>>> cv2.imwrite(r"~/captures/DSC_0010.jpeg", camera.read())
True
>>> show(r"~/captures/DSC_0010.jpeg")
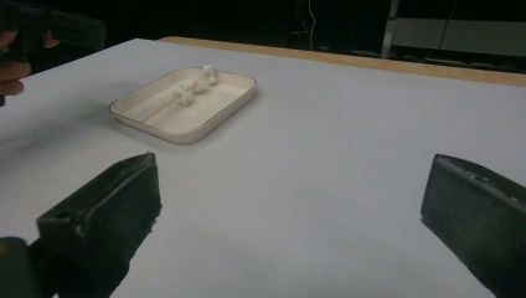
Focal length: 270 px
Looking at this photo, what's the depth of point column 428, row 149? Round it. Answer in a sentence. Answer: Point column 428, row 149 has a depth from the camera of 25 cm.
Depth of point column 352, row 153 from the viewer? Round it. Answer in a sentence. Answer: The z-distance from the camera to point column 352, row 153 is 25 cm.
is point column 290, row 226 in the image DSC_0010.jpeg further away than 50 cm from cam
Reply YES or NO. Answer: NO
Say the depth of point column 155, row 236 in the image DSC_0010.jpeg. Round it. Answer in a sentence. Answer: The distance from the camera to point column 155, row 236 in the image DSC_0010.jpeg comes out to 20 cm.
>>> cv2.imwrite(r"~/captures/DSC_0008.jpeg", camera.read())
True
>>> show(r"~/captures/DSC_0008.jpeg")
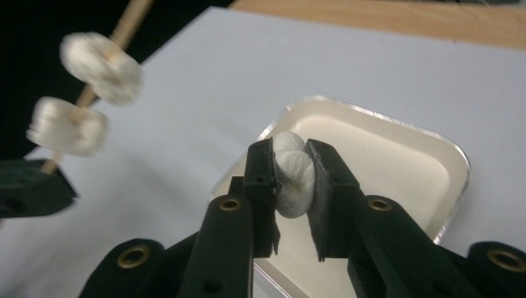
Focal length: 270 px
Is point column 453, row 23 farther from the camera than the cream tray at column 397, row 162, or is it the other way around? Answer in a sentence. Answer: Of point column 453, row 23 and the cream tray at column 397, row 162, the more distant from the viewpoint is point column 453, row 23.
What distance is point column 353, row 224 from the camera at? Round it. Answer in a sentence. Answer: The camera sees point column 353, row 224 at a depth of 8 cm.
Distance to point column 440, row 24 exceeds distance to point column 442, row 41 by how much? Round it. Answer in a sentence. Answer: The distance from the camera to point column 440, row 24 exceeds that to point column 442, row 41 by 4 cm.
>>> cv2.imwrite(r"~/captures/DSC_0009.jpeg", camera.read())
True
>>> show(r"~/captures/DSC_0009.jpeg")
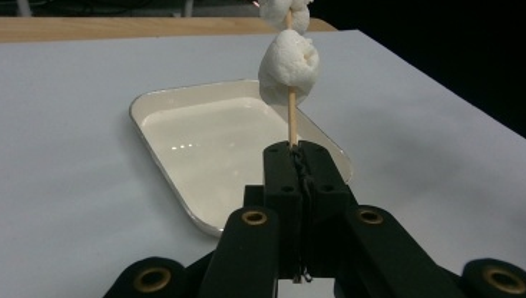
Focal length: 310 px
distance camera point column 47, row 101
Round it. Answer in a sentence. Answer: The distance from the camera to point column 47, row 101 is 25 cm.
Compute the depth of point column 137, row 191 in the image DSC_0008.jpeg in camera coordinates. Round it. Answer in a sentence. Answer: Seen from the camera, point column 137, row 191 in the image DSC_0008.jpeg lies at a depth of 28 cm.
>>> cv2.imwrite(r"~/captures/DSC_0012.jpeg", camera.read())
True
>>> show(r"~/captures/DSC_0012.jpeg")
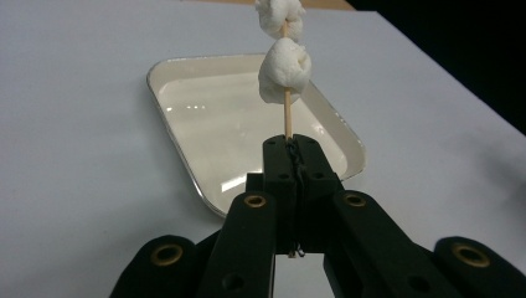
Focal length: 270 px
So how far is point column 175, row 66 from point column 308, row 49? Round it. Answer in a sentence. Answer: The estimated distance from point column 308, row 49 to point column 175, row 66 is 19 cm.
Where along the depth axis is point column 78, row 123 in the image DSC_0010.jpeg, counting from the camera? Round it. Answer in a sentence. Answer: Point column 78, row 123 in the image DSC_0010.jpeg sits 34 cm from the camera.
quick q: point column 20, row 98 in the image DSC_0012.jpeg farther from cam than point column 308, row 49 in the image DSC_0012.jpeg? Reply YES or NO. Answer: NO
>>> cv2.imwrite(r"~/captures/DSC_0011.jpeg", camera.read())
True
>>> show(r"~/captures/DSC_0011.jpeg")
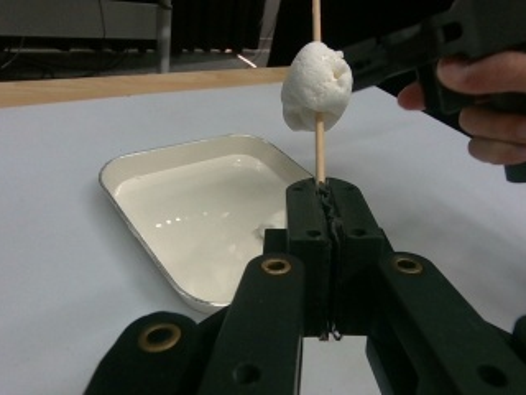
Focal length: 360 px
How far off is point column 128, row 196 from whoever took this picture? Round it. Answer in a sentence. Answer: Measured from the camera, point column 128, row 196 is 26 cm away.
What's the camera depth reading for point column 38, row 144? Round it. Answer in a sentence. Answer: Point column 38, row 144 sits 29 cm from the camera.
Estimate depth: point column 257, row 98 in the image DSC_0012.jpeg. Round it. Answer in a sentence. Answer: The z-distance from the camera to point column 257, row 98 in the image DSC_0012.jpeg is 25 cm.
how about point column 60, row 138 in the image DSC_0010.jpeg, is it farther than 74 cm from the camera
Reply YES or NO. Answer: NO
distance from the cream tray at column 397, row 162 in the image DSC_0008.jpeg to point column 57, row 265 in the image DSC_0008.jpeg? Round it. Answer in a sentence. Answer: The segment joining the cream tray at column 397, row 162 in the image DSC_0008.jpeg and point column 57, row 265 in the image DSC_0008.jpeg has a length of 32 cm.
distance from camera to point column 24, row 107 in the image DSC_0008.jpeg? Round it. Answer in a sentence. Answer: The camera is separated from point column 24, row 107 in the image DSC_0008.jpeg by 62 cm.
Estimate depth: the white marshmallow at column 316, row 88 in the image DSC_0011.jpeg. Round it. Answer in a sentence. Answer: The distance from the camera to the white marshmallow at column 316, row 88 in the image DSC_0011.jpeg comes out to 9 cm.
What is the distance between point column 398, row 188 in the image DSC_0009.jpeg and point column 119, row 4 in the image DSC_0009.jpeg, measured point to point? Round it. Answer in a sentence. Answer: Point column 398, row 188 in the image DSC_0009.jpeg and point column 119, row 4 in the image DSC_0009.jpeg sit about 199 cm from each other.
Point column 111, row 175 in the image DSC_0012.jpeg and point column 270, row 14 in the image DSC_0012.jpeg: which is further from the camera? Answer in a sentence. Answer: Between point column 270, row 14 in the image DSC_0012.jpeg and point column 111, row 175 in the image DSC_0012.jpeg, the one that lies farther from the camera is point column 111, row 175 in the image DSC_0012.jpeg.
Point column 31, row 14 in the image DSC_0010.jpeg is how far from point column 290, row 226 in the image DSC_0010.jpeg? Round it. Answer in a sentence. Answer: A straight line from point column 290, row 226 in the image DSC_0010.jpeg to point column 31, row 14 in the image DSC_0010.jpeg would be 30 cm long.
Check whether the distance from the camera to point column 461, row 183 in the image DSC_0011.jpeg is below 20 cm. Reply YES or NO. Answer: NO
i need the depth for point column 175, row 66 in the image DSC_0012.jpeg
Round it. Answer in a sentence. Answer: Along the camera's viewing axis, point column 175, row 66 in the image DSC_0012.jpeg is 23 cm out.
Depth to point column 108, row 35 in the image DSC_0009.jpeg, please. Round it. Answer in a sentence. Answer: Along the camera's viewing axis, point column 108, row 35 in the image DSC_0009.jpeg is 39 cm out.
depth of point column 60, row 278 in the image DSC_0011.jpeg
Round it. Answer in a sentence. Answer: Relative to the camera, point column 60, row 278 in the image DSC_0011.jpeg sits at a depth of 20 cm.
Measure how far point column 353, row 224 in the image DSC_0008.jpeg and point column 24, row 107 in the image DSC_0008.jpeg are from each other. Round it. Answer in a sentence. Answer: In the real scene, point column 353, row 224 in the image DSC_0008.jpeg and point column 24, row 107 in the image DSC_0008.jpeg are separated by 80 cm, point to point.
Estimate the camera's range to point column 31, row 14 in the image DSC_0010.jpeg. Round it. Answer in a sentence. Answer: Looking through the camera, point column 31, row 14 in the image DSC_0010.jpeg is about 24 cm away.
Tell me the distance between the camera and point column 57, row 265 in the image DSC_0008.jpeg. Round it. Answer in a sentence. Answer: The estimated depth of point column 57, row 265 in the image DSC_0008.jpeg from the camera is 25 cm.
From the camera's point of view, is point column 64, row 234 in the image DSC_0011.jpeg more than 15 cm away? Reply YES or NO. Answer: YES
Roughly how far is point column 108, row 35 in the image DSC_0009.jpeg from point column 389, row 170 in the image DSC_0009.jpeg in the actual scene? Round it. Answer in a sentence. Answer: Measured point to point, point column 108, row 35 in the image DSC_0009.jpeg and point column 389, row 170 in the image DSC_0009.jpeg are 37 cm apart.
